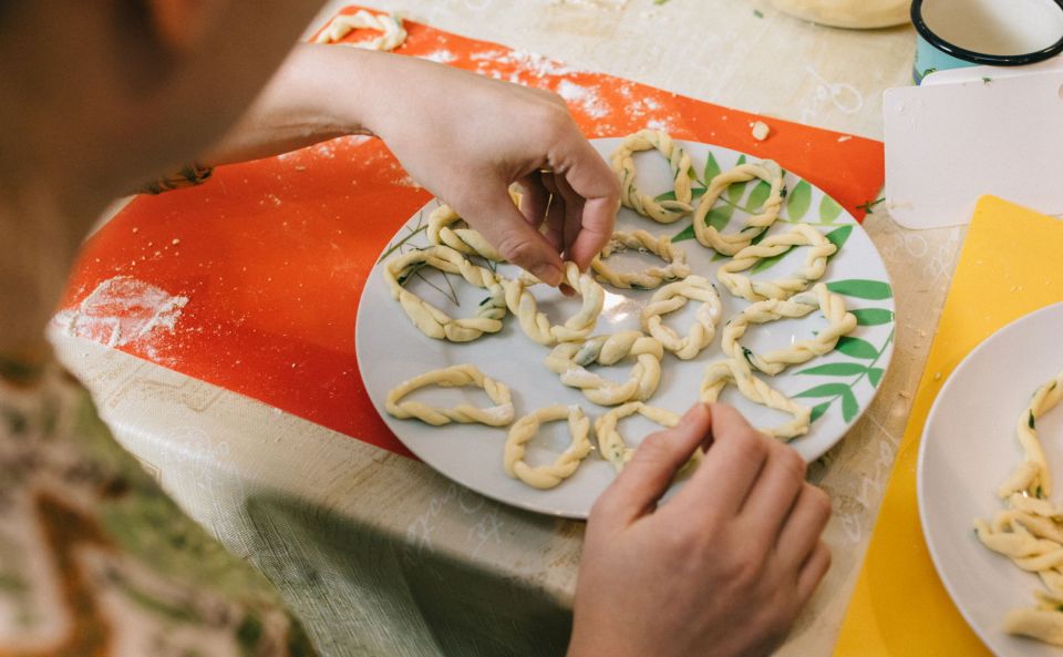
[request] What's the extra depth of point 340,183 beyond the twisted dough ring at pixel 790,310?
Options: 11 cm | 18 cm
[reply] 11 cm
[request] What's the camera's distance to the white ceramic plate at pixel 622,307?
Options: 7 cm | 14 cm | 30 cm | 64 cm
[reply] 64 cm
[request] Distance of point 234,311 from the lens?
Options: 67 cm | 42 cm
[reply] 67 cm
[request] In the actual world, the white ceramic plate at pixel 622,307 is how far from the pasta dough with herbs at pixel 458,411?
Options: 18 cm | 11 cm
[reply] 11 cm
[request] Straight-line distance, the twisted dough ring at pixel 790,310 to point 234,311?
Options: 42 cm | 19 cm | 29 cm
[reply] 29 cm
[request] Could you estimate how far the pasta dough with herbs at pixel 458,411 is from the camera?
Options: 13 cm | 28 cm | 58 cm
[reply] 58 cm
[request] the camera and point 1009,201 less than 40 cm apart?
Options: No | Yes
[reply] No
